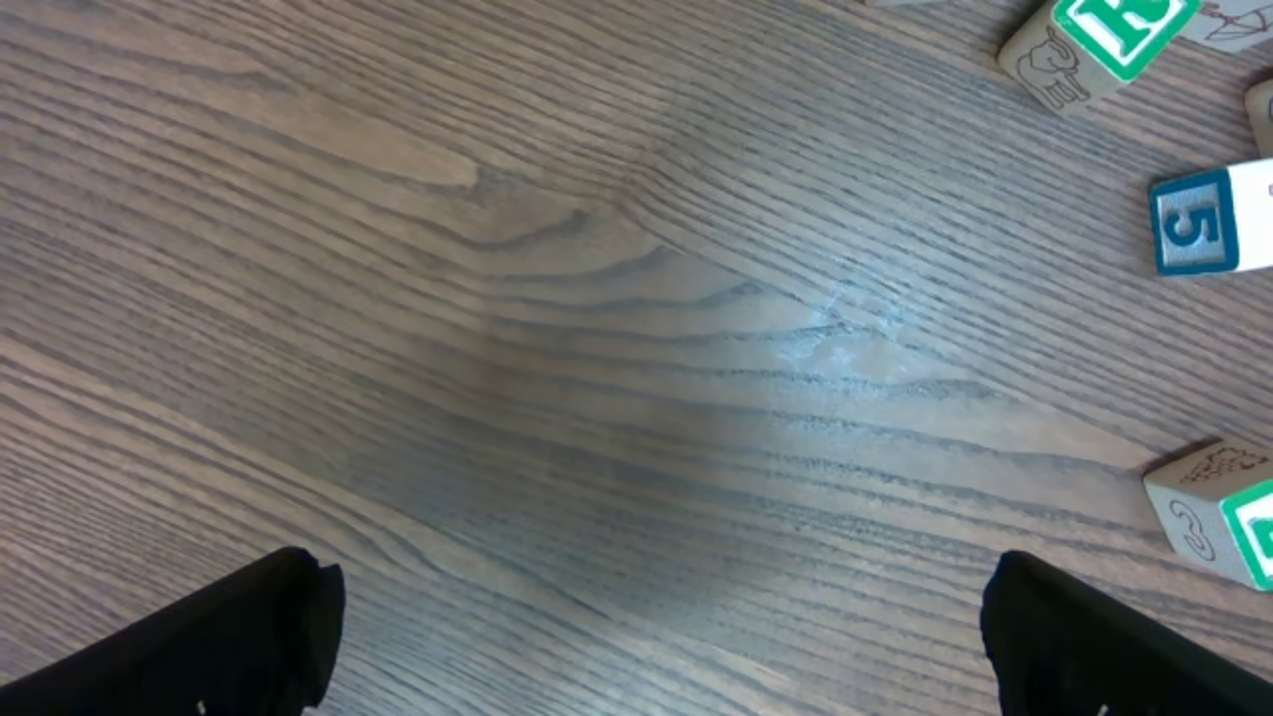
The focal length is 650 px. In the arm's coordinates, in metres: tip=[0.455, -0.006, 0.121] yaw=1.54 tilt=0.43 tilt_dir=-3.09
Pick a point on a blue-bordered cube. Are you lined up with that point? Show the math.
Blue-bordered cube: pixel (1208, 207)
Where the gripper would land: (648, 449)
Offset right in the image: about 0.163 m
Offset up in the image: about 0.077 m
Image right, in the arm's axes = (cos(yaw), sin(yaw)) = (cos(1.54), sin(1.54)) = (0.031, 1.000)
Image up, in the arm's axes = (-sin(yaw), cos(yaw)) = (-1.000, 0.031)
Move = offset right * image right + offset up * image up = 0.163 * (0.031, 1.000) + 0.077 * (-1.000, 0.031) = (-0.072, 0.165) m
Target = tip + move = (0.455, -0.006) + (-0.072, 0.165) = (0.383, 0.159) m
Length of the move = sqrt((-0.072)^2 + 0.165^2) = 0.180 m
Lined up (within 0.02 m)? 0.180 >= 0.02, so no
